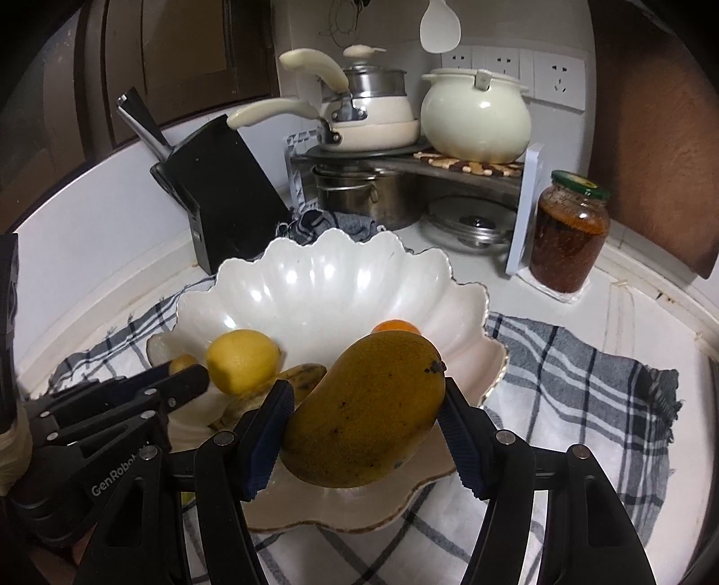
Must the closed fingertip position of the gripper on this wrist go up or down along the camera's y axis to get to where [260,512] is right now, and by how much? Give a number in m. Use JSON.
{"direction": "down", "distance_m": 0.070}

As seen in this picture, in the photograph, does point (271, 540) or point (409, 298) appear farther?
point (409, 298)

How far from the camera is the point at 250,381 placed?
19.7 centimetres

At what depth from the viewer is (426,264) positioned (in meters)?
0.256

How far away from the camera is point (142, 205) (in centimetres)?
32.5

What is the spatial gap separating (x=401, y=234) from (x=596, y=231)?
11.58 inches

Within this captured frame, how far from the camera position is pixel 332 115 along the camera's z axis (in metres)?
0.338

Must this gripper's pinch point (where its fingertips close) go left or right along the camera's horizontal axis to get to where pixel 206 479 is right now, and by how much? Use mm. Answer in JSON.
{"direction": "left", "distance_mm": 41}

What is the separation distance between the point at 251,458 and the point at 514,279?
0.361m

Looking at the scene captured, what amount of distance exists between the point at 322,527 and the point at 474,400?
0.114m

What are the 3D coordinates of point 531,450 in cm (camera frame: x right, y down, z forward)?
(4.9, 4.1, 6.2)

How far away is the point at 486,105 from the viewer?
240 mm

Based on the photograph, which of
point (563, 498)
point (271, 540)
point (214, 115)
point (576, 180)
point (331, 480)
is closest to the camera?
point (563, 498)

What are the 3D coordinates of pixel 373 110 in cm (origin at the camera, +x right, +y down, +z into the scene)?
(1.5, -28.7, 32.6)

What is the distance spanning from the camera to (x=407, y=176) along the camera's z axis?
39.0 centimetres

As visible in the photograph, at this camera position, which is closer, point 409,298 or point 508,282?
point 409,298

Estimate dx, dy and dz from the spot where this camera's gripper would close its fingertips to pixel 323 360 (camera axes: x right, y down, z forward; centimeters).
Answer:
(-3.7, 1.0, 12.1)

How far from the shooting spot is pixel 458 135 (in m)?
0.283

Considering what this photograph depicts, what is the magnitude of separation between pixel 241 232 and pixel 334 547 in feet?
1.305

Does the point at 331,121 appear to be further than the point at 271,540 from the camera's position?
Yes

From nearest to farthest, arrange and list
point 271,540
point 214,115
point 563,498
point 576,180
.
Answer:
1. point 563,498
2. point 271,540
3. point 576,180
4. point 214,115

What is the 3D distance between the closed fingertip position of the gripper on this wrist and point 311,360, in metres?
0.131

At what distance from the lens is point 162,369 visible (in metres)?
0.142

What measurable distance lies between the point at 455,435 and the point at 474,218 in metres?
0.381

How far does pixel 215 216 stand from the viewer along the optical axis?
33.3 centimetres

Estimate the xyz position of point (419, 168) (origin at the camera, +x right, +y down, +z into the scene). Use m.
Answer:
(0.070, -0.175, 0.308)

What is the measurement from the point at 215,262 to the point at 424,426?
14.98 inches
